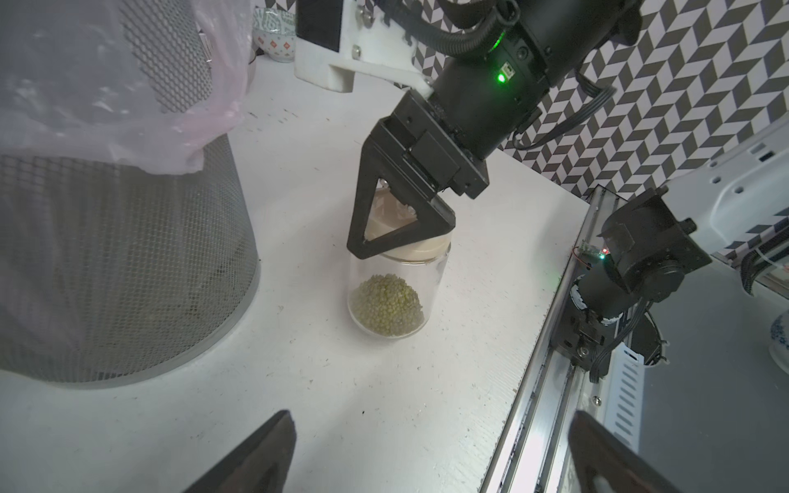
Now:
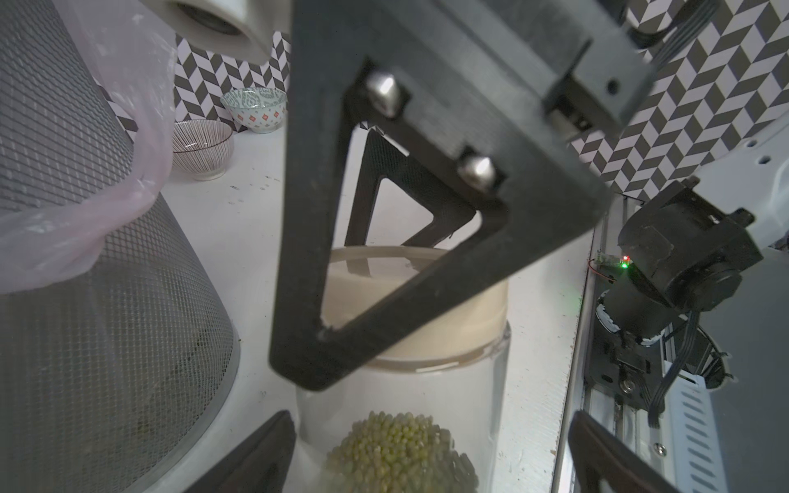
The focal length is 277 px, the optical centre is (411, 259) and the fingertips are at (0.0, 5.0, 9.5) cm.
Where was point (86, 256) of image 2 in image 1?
[197, 158]
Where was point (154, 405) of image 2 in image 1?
[203, 295]
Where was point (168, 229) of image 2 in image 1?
[224, 146]
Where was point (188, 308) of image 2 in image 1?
[233, 219]
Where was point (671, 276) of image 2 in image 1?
[629, 265]
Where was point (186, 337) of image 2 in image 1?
[230, 244]
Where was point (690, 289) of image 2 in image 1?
[643, 277]
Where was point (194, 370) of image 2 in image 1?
[232, 274]
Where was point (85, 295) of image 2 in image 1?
[171, 187]
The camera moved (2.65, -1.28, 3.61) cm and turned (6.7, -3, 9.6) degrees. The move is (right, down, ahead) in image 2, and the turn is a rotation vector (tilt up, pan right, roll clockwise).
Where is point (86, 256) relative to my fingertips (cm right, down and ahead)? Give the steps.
Match in image 1: (197, 158)
Lens distortion: small
Without the rotation = (197, 158) rotated by (-6.7, 3, -9.6) degrees = (214, 229)
Shift in x = 214 - 86 = 128 px
Pixels from centre = 214 - 411 = -197 px
Depth = (focal length × move right - pixels from centre × move ahead) / shift = (277 × 2.65 - (-197) × 3.61) / 128 = (734.05 - (-711.17)) / 128 = 1445.22 / 128 = 11.3 cm
Right of the camera = (x - centre x) × depth / focal length = (86 - 411) × 11.3 / 277 = -13.3 cm
Down from the camera = (y - centre y) × depth / focal length = (256 - 259) × 11.3 / 277 = -0.1 cm
Offset = (right, down, depth) - fingertips = (-13.3, -0.1, 11.3) - (0.0, 5.0, 9.5) = (-13.3, -5.1, 1.8) cm
Between the fingers? no
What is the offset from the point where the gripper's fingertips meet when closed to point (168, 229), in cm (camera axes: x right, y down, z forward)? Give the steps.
Match in image 1: (224, 146)
Lens distortion: small
Without the rotation = (224, 146) rotated by (-6.7, 3, -9.6) degrees = (238, 214)
Shift in x = 238 - 168 = 70 px
Pixels from centre = 238 - 411 = -173 px
Depth = (focal length × move right - pixels from centre × move ahead) / shift = (277 × 2.65 - (-173) × 3.61) / 70 = (734.05 - (-624.53)) / 70 = 1358.58 / 70 = 19.4 cm
Right of the camera ≈ -17.2 cm
Down from the camera ≈ -2.0 cm
Offset = (right, down, depth) - fingertips = (-17.2, -2.0, 19.4) - (0.0, 5.0, 9.5) = (-17.2, -7.0, 9.9) cm
Between the fingers? no
